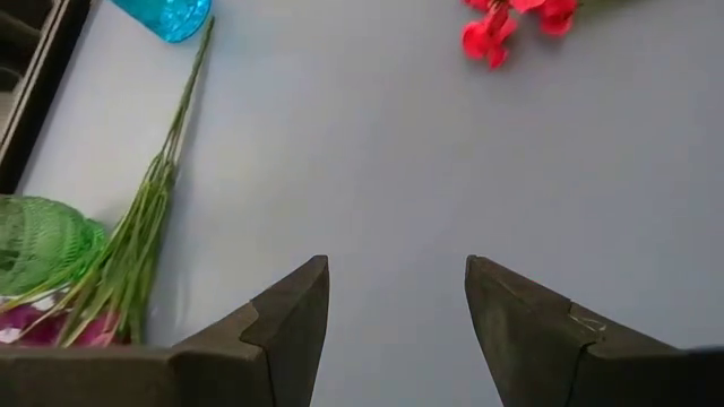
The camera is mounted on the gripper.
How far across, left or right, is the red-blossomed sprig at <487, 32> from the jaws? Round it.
Right 2 in

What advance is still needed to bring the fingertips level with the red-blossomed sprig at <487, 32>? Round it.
5 in

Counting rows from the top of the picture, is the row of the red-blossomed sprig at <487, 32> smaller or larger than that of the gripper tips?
Smaller

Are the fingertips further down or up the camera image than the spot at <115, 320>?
Up

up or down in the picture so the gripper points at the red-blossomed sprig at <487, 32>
Up

